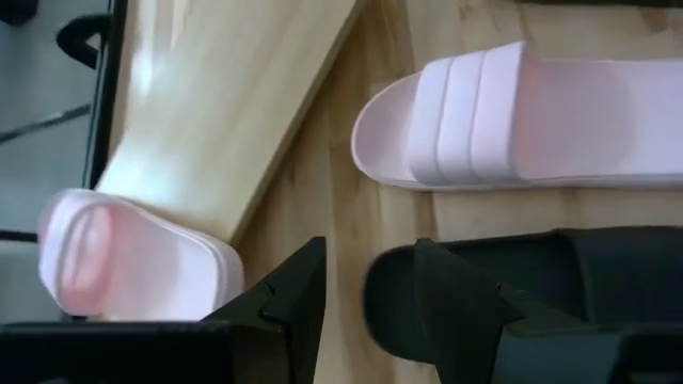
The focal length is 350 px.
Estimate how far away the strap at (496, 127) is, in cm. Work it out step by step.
Real size ≈ 9.2 cm
Endpoints: (494, 185), (500, 47)
Apparent size = √((500 − 494)² + (185 − 47)²) = 138 px
Distance = focal length × real size / apparent size = 350 × 9.2 / 138 = 23.3 cm
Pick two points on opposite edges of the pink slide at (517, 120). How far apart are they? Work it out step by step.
Real size ≈ 9.5 cm
Endpoints: (516, 43), (518, 187)
Apparent size = √((518 − 516)² + (187 − 43)²) = 144 px
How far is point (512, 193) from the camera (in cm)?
26.0
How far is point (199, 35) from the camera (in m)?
0.382
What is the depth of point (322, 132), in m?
0.336
